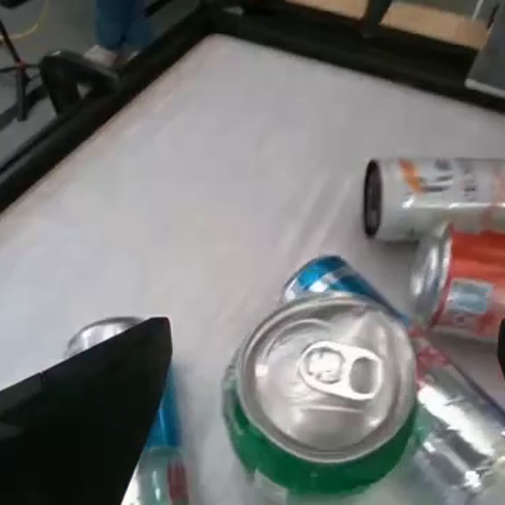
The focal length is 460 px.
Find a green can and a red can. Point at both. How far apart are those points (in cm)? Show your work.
Green can: at (320, 373), depth ~ 13.2 cm
Red can: at (491, 275), depth ~ 23.6 cm
Gap in the image plane ~ 10.0 cm
Depth gap = 23.6 - 13.2 = 10.4 cm
Straight-line distance = sqrt(gap in the image plane**2 + depth gap**2) = sqrt(10.0**2 + 10.4**2) = 14.4 cm
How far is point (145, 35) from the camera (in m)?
1.61
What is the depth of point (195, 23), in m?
0.47
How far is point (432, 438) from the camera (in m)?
0.20
